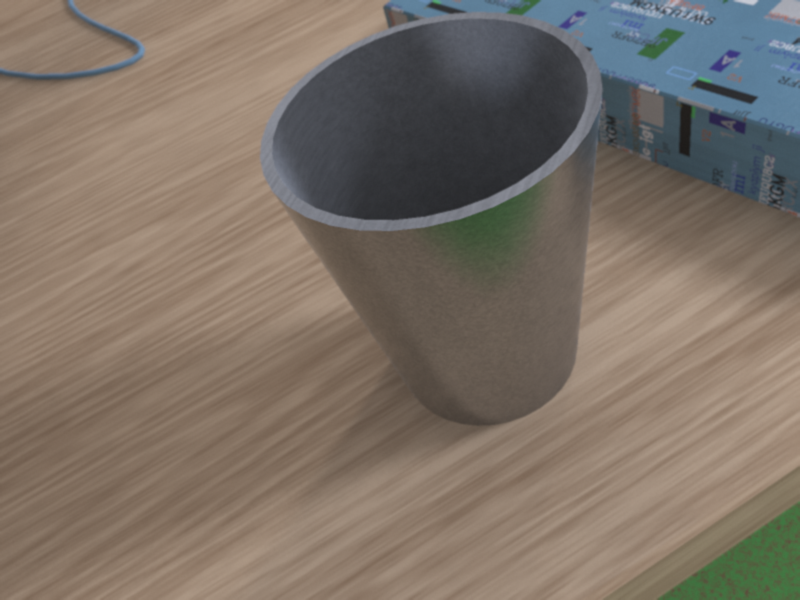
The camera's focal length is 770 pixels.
Operator: Which sits in front relative to the camera, the spot at (x=349, y=252) or the cup at (x=437, y=150)?
Robot: the spot at (x=349, y=252)
Operator: Which sits in front relative to the camera, the spot at (x=726, y=339) or the spot at (x=484, y=363)?
Robot: the spot at (x=484, y=363)
Operator: Which sits in front relative to the camera, the spot at (x=554, y=333) or the spot at (x=43, y=532)?
Robot: the spot at (x=554, y=333)
Operator: How far does the spot at (x=458, y=418) lie from the point of view of this shot? No need to be exact.
Robot: 227 mm
Operator: depth from camera for the spot at (x=412, y=134)
No need to be exact.
Robot: 221 mm
